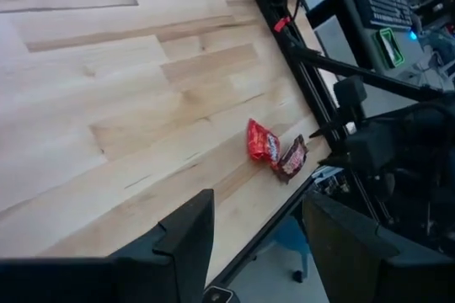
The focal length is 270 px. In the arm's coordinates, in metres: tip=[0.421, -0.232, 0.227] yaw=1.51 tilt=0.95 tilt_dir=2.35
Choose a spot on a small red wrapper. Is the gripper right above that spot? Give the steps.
Small red wrapper: at (263, 142)
Where the gripper would land: (90, 224)
Error right in the image: about 0.234 m
Error up in the image: about 0.136 m
Image right, in the arm's axes = (cos(yaw), sin(yaw)) = (cos(1.51), sin(1.51)) = (0.061, 0.998)
Image up, in the arm's axes = (-sin(yaw), cos(yaw)) = (-0.998, 0.061)
Move = error right * image right + error up * image up = 0.234 * (0.061, 0.998) + 0.136 * (-0.998, 0.061) = (-0.121, 0.242) m
Goal = tip + move = (0.421, -0.232) + (-0.121, 0.242) = (0.300, 0.010) m
Distance to move = sqrt((-0.121)^2 + 0.242^2) = 0.271 m
Lined up (within 0.02 m)? 0.271 >= 0.02, so no
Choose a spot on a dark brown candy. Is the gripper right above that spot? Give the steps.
Dark brown candy: at (291, 162)
Where the gripper would land: (90, 224)
Error right in the image: about 0.294 m
Error up in the image: about 0.111 m
Image right, in the arm's axes = (cos(yaw), sin(yaw)) = (cos(1.51), sin(1.51)) = (0.061, 0.998)
Image up, in the arm's axes = (-sin(yaw), cos(yaw)) = (-0.998, 0.061)
Move = error right * image right + error up * image up = 0.294 * (0.061, 0.998) + 0.111 * (-0.998, 0.061) = (-0.093, 0.300) m
Goal = tip + move = (0.421, -0.232) + (-0.093, 0.300) = (0.328, 0.068) m
Distance to move = sqrt((-0.093)^2 + 0.300^2) = 0.314 m
Lined up (within 0.02 m)? 0.314 >= 0.02, so no
